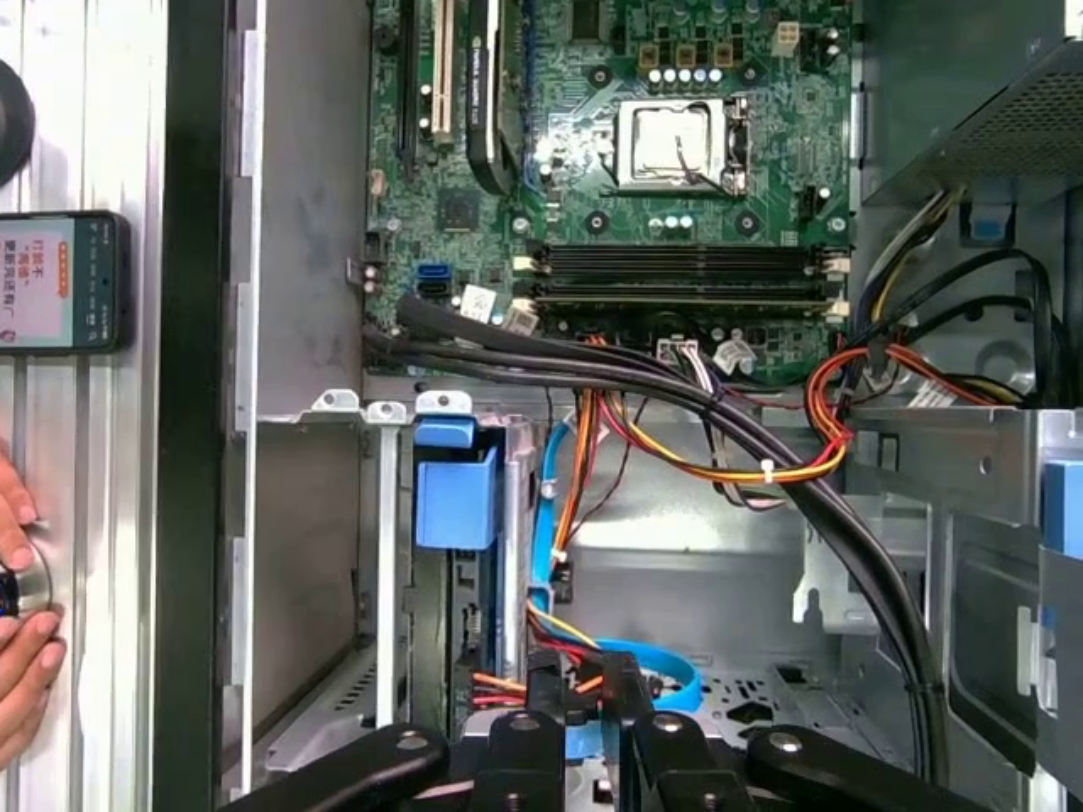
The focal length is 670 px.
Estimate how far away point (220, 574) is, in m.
0.195
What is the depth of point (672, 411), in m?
0.352
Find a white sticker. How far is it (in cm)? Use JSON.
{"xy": [479, 300], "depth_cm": 27.4}
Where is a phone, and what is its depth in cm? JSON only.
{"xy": [65, 261], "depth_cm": 36.8}
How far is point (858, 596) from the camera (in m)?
0.287
